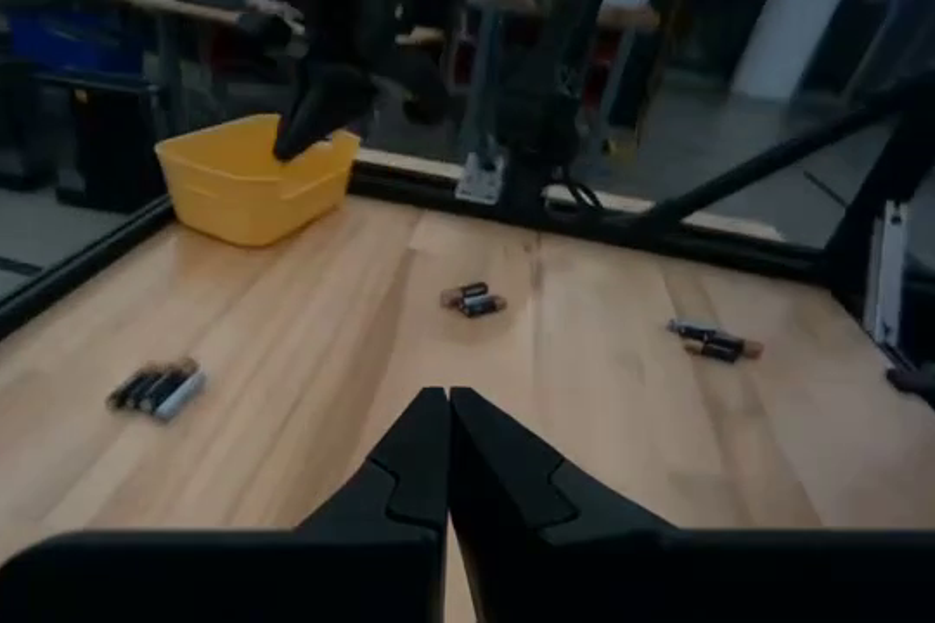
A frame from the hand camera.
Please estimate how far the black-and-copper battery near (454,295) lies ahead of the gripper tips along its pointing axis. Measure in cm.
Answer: about 39.6cm
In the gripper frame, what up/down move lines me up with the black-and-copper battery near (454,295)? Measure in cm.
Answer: down by 10.2cm
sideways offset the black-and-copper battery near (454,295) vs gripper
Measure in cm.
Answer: right by 4.6cm
